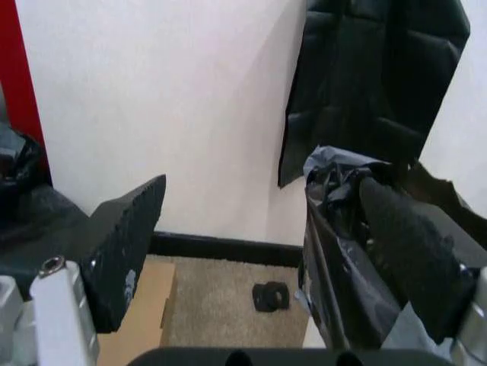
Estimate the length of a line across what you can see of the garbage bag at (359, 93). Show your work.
Physical size ≈ 26.3 cm
Endpoints: (291, 93), (444, 93)
Apparent size = 444 - 291 = 153 px
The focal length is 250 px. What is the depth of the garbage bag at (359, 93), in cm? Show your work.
Distance = focal length * physical size / apparent size = 250 * 26.3 / 153 = 43.0 cm
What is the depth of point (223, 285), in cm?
58.3
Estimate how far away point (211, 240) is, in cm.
61.0
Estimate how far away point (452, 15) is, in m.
0.386
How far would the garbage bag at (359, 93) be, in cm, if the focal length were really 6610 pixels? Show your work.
Distance = focal length * physical size / apparent size = 6610 * 26.3 / 153 = 1136.2 cm
